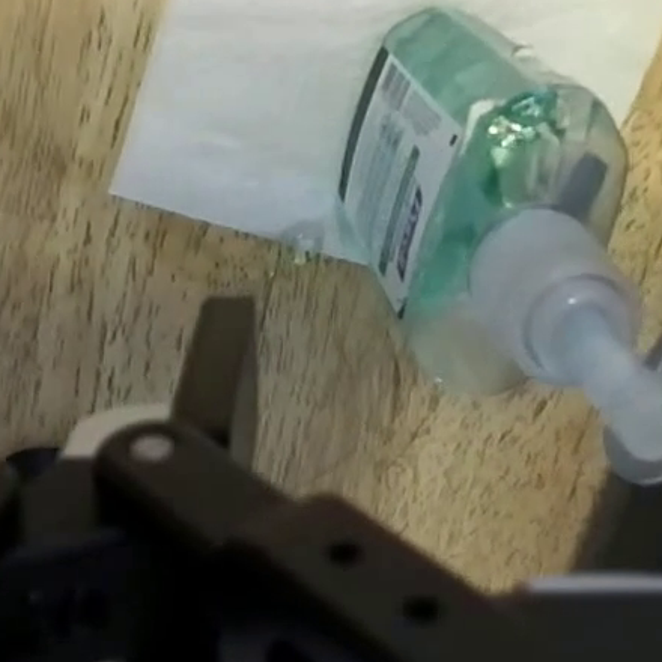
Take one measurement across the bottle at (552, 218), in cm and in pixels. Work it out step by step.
Real span ≈ 6.9 cm
Endpoints: (467, 391), (606, 109)
Span in the image = √((606 − 467)² + (391 − 109)²) = 314 px
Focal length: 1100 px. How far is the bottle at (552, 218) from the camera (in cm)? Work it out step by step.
Distance = focal length × real span / span in the image = 1100 × 6.9 / 314 = 24.2 cm
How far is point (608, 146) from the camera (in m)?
0.235
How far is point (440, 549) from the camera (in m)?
0.393
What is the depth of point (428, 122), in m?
0.255
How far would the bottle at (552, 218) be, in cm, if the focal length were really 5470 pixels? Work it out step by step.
Distance = focal length × real span / span in the image = 5470 × 6.9 / 314 = 120.2 cm
